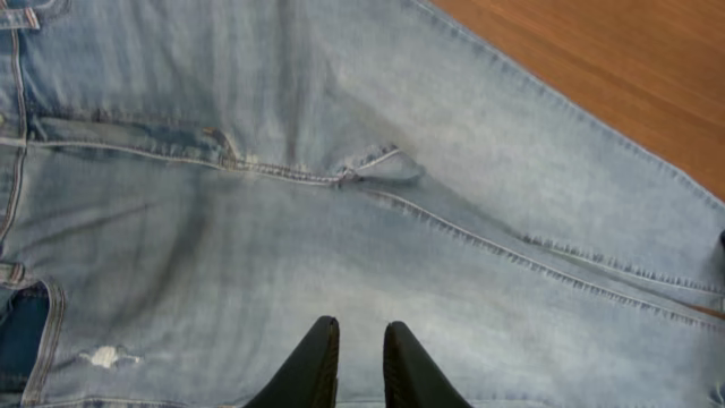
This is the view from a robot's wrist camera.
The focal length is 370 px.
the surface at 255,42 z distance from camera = 0.300 m
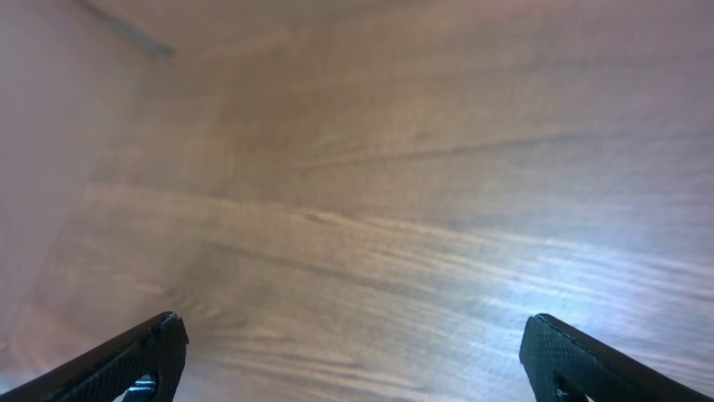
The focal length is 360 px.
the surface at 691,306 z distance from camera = 0.282 m
